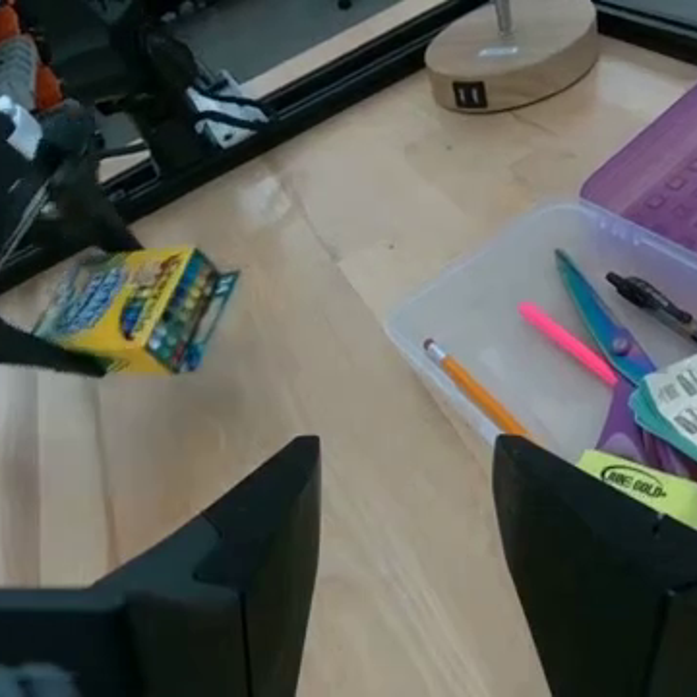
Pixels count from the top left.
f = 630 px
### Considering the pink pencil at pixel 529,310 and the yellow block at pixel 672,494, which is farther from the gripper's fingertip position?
pink pencil

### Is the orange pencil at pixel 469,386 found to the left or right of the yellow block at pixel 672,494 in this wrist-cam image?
left

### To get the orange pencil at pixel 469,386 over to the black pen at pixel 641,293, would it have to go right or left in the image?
right

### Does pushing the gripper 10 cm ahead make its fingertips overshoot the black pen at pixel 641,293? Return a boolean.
False

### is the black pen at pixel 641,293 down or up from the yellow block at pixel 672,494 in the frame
up

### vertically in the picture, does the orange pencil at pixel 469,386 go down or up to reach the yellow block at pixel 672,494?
down

